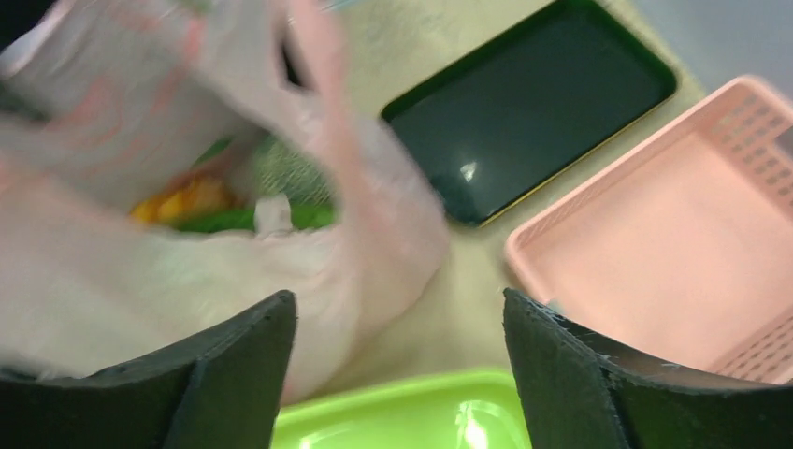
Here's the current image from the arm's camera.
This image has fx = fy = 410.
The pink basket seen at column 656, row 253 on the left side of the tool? no
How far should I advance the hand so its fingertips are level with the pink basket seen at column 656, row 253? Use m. about 0.184 meters
